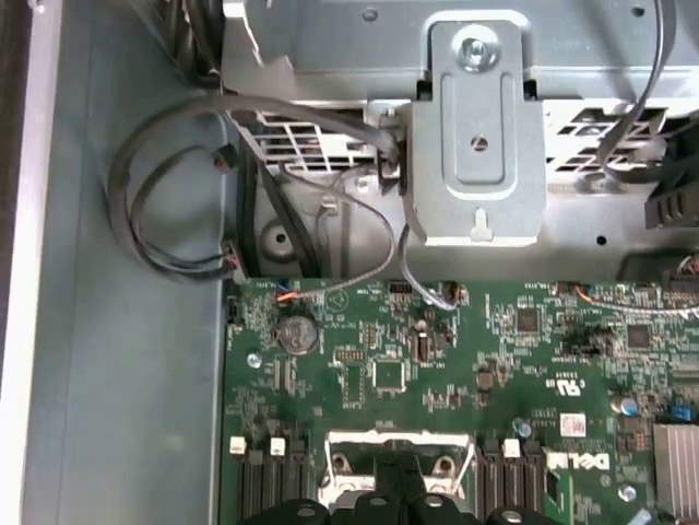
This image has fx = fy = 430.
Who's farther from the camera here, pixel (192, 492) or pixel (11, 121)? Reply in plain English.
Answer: Between pixel (192, 492) and pixel (11, 121), the greater distance from the camera belongs to pixel (192, 492).
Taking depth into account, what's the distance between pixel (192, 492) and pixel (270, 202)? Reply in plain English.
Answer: From pixel (192, 492) to pixel (270, 202) it is 157 mm.
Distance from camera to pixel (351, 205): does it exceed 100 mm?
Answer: Yes
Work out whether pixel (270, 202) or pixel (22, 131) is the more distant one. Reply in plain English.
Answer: Depth comparison of pixel (270, 202) and pixel (22, 131): the farther is pixel (270, 202).
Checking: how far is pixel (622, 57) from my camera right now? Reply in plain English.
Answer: The camera is separated from pixel (622, 57) by 156 mm.
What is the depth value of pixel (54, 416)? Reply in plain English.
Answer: By my estimate, pixel (54, 416) is 110 mm from the camera.
